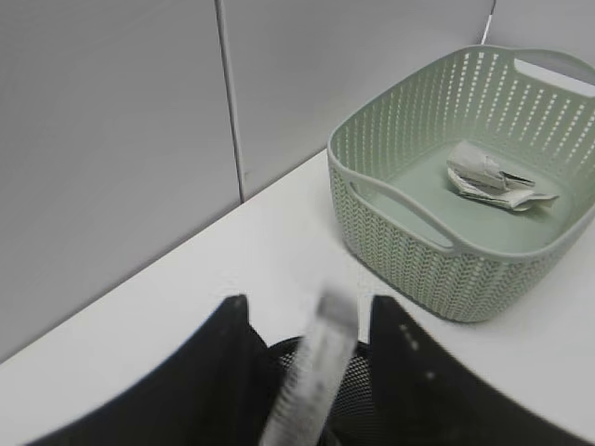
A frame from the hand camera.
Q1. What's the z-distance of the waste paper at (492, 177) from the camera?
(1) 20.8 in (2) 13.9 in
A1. 2

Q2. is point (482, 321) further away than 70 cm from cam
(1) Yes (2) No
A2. 2

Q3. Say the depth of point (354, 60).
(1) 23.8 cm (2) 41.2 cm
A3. 2

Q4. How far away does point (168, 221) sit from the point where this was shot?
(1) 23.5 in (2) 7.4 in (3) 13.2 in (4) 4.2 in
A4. 3

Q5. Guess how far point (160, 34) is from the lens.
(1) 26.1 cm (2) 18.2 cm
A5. 1

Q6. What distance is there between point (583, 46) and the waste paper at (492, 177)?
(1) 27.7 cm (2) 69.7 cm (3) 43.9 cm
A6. 1

